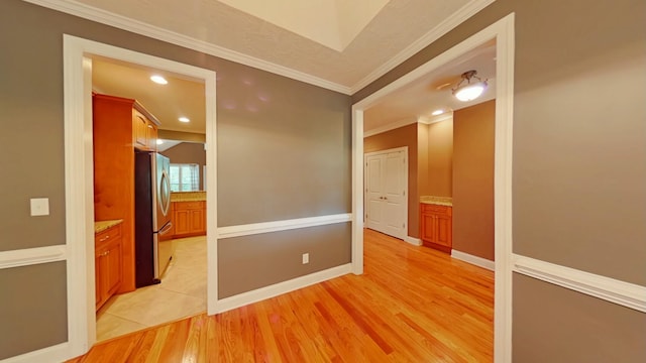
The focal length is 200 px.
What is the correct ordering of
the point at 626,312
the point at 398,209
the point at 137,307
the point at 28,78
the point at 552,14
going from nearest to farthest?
the point at 626,312, the point at 552,14, the point at 28,78, the point at 137,307, the point at 398,209

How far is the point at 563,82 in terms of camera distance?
1.08m

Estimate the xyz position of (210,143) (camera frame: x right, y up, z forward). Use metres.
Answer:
(-1.10, 0.37, 1.98)

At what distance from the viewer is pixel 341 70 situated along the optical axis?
2.38 metres

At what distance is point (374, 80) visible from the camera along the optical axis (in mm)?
2463

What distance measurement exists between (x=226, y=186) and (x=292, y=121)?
106 centimetres

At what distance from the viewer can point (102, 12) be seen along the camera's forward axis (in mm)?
1562

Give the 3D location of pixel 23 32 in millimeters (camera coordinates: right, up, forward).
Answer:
(-2057, 1023, 1390)

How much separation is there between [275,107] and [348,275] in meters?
2.41

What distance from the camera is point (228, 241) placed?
2.10 meters

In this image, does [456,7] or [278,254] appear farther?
[278,254]

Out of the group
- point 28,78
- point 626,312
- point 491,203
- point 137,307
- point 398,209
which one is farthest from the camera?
point 398,209

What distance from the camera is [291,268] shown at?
8.08ft

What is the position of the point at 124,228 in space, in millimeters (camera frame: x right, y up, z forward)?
(-2325, -550, 2369)

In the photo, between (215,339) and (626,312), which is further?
(215,339)

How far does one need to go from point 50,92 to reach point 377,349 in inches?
123

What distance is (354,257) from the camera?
288cm

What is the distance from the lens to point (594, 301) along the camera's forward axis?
39.6 inches

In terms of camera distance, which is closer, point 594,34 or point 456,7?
point 594,34

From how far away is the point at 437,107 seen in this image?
11.9ft

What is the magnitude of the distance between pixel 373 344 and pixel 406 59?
8.64ft

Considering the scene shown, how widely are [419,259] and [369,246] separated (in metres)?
0.95

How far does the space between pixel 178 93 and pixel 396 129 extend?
4247mm
